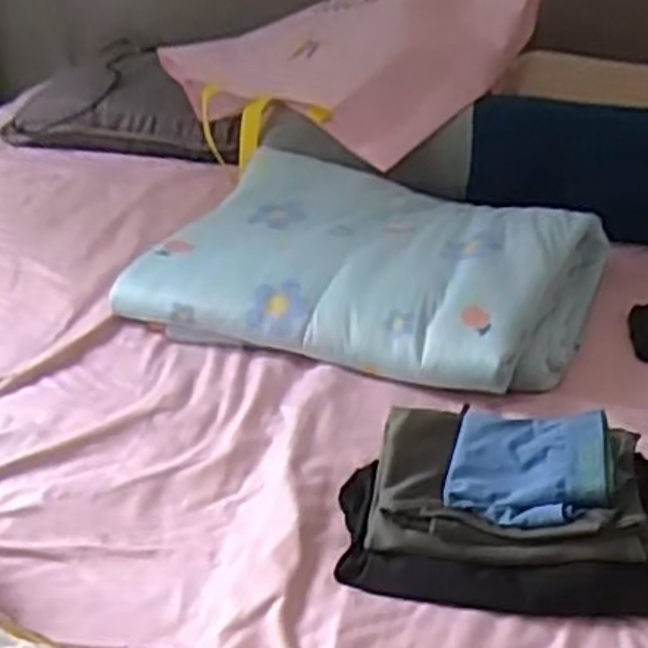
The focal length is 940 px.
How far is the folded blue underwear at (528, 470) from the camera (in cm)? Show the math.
Endpoints: (445, 477), (614, 478)
Actual size ≈ 15.1 cm
Size in pixels = √((614 − 445)² + (478 − 477)²) = 169 px
Distance from the camera = focal length × actual size ÷ size in pixels = 940 × 15.1 ÷ 169 = 84.0 cm
